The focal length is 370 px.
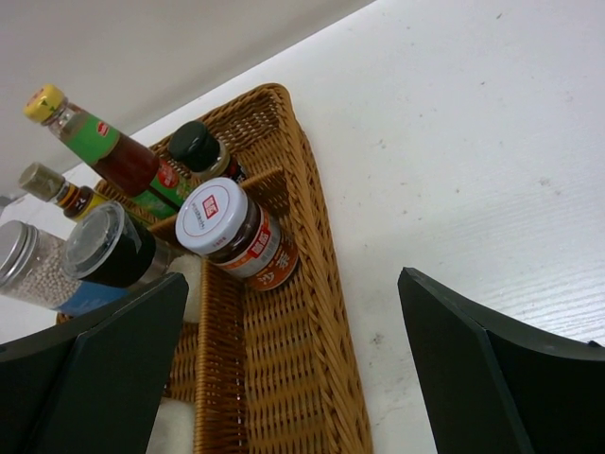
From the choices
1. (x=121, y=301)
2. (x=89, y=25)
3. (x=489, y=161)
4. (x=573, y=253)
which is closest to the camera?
(x=121, y=301)

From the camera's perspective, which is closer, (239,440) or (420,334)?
(420,334)

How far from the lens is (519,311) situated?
0.24 m

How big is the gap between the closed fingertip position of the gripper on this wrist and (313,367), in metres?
0.16

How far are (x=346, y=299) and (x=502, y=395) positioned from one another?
0.773ft

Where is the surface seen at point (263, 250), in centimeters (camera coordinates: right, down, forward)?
(-3.2, 1.6, 29.1)

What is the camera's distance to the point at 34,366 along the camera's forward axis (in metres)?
0.07

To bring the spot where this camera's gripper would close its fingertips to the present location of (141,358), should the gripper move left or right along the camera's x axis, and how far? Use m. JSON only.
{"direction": "left", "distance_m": 0.042}

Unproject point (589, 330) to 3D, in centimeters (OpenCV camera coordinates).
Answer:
(17.2, 6.1, 22.1)

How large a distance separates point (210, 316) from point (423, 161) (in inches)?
8.89

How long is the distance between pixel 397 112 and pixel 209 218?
0.22m

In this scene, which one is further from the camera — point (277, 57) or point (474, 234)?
point (277, 57)

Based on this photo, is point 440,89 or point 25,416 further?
point 440,89

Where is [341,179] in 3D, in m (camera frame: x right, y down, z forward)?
(0.037, -0.050, 0.367)

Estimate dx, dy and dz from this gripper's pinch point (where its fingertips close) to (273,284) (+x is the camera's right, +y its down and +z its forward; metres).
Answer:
(-0.021, 0.027, 0.171)

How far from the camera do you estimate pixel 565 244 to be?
24.9 cm

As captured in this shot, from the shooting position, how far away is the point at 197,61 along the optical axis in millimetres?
568

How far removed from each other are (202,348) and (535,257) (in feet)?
0.80

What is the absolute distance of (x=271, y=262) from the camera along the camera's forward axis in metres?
0.30

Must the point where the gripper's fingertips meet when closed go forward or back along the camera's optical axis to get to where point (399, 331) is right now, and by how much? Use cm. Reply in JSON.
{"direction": "forward", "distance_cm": 12.4}

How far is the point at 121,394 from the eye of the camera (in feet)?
0.31

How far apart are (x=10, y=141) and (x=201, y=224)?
610mm

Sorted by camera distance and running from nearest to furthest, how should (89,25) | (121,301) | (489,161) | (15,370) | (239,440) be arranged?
(15,370) < (121,301) < (239,440) < (489,161) < (89,25)

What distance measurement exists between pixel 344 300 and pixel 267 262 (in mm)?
70

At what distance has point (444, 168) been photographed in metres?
0.32

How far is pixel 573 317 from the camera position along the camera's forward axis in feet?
0.75

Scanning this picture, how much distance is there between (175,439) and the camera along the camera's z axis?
0.24 meters
